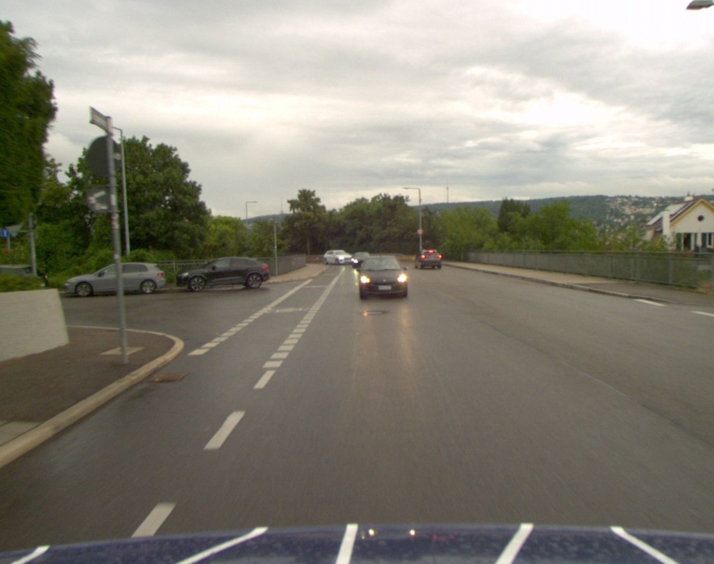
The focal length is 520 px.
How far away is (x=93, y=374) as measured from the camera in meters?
7.33

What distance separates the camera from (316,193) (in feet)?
249

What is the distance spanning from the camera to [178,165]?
30160mm

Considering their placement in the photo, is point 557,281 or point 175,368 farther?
point 557,281

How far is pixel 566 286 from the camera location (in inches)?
827

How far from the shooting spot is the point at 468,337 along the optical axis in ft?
33.1

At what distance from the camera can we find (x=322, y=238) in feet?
254

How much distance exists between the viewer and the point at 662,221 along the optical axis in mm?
55969

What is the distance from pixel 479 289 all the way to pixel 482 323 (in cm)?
944

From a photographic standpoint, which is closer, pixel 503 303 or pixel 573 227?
pixel 503 303

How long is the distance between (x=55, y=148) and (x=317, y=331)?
6.35 meters

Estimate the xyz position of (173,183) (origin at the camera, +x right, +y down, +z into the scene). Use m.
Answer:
(-10.23, -5.46, 28.38)

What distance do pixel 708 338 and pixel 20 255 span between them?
28.4 meters

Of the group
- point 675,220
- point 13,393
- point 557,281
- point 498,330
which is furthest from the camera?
point 675,220

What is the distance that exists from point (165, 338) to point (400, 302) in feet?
25.1

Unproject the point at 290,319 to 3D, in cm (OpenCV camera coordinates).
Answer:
(-179, 100, 1382)

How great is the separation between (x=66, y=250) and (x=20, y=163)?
21.2 meters

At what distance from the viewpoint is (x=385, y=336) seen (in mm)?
10722

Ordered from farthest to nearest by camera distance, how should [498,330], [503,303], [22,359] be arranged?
[503,303], [498,330], [22,359]

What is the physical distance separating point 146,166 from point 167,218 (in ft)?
10.1

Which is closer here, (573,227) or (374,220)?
(573,227)

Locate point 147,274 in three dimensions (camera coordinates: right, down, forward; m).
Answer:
(-9.48, -0.37, 23.23)

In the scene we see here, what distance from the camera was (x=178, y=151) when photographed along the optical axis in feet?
103
